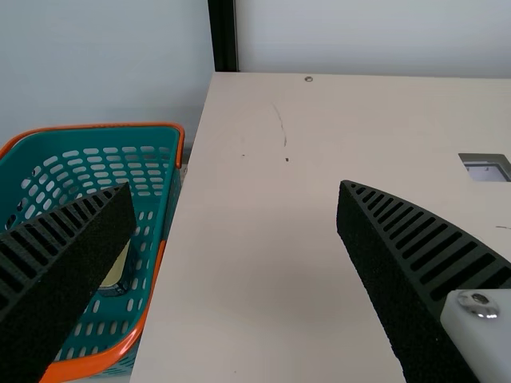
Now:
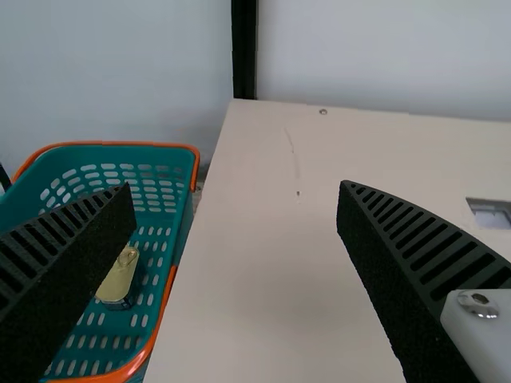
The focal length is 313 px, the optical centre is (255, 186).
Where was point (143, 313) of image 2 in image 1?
[139, 297]
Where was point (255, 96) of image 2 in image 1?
[238, 68]
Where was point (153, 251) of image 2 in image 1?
[145, 236]
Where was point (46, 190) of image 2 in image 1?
[27, 178]
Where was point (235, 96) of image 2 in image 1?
[216, 70]
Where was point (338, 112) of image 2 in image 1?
[324, 79]
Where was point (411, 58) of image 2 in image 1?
[397, 17]
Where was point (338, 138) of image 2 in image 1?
[326, 104]
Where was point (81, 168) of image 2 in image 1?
[63, 155]
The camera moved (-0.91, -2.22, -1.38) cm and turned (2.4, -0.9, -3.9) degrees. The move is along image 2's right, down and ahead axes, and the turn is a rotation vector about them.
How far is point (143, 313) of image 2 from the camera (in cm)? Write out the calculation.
In image 1: (139, 297)
Lens distortion: small
Without the rotation = (139, 297) rotated by (-2.4, 0.9, 3.9) degrees = (135, 303)
Disparity in y = 303 - 313 = -10 px
Pixels from centre = 303 - 186 = 117 px
Depth = (focal length × move down - pixels from centre × move ahead) / disparity = (313 × (-2.22) - 117 × (-1.38)) / (-10) = (-694.86 - (-161.46)) / (-10) = -533.4 / (-10) = 53.3 cm
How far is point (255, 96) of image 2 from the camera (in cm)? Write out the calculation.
In image 1: (238, 68)
Lens distortion: small
Without the rotation = (238, 68) rotated by (-2.4, 0.9, 3.9) degrees = (251, 82)
Disparity in y = 82 - 96 = -14 px
Pixels from centre = 82 - 186 = -104 px
Depth = (focal length × move down - pixels from centre × move ahead) / disparity = (313 × (-2.22) - (-104) × (-1.38)) / (-14) = (-694.86 - 143.52) / (-14) = -838.38 / (-14) = 59.9 cm
